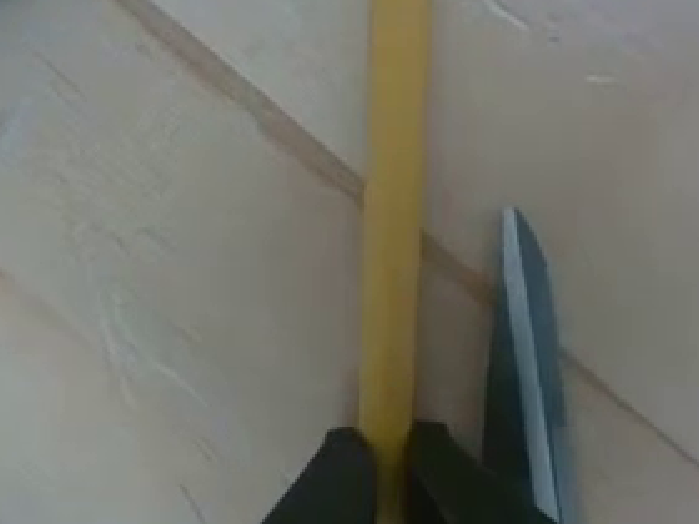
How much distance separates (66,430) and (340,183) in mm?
55

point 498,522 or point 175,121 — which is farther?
point 175,121

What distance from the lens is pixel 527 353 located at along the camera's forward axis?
10.5 centimetres

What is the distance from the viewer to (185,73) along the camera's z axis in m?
0.105

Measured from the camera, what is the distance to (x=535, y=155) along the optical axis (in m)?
0.101

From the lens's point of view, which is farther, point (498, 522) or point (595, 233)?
point (595, 233)

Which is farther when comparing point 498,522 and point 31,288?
point 31,288

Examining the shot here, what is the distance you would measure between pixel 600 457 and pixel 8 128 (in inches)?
3.58

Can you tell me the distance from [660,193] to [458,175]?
0.94 inches

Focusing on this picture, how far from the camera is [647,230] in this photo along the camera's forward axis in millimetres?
101

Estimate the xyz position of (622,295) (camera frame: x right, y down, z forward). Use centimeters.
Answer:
(3.4, 0.4, 10.3)

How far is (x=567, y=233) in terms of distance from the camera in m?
0.103

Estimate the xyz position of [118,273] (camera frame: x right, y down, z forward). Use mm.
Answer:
(-32, 2, 111)

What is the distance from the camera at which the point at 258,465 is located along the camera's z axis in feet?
0.374

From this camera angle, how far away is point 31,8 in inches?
4.18

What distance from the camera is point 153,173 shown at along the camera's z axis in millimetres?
108

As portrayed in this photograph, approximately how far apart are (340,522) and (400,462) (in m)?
0.018

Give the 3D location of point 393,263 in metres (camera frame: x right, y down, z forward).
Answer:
(0.005, 0.000, 0.102)

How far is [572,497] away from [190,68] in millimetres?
75

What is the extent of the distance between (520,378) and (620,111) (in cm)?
3.4

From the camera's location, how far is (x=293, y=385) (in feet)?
0.365
